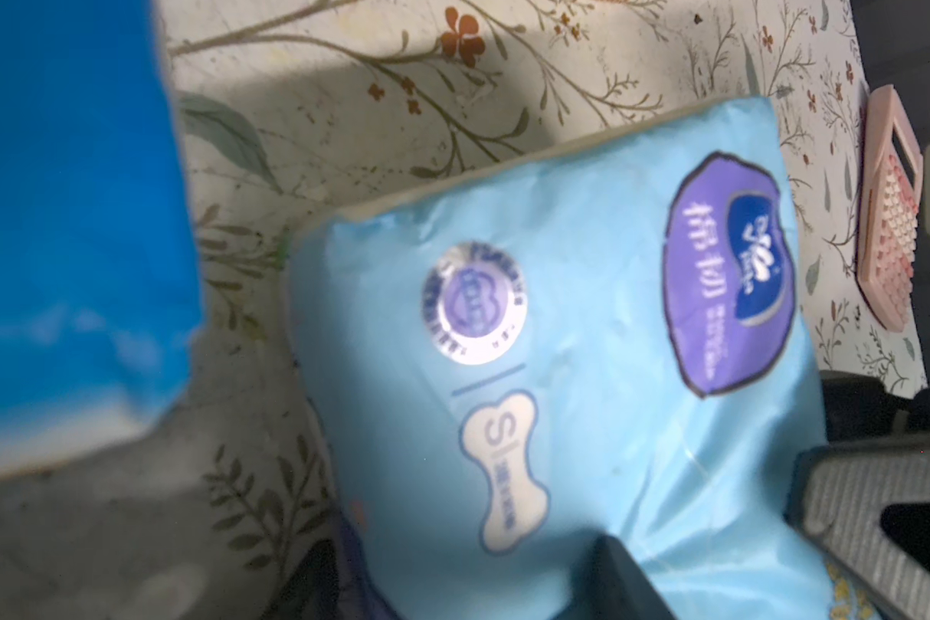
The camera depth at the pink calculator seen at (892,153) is thirty-six centimetres.
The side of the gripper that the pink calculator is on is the right.
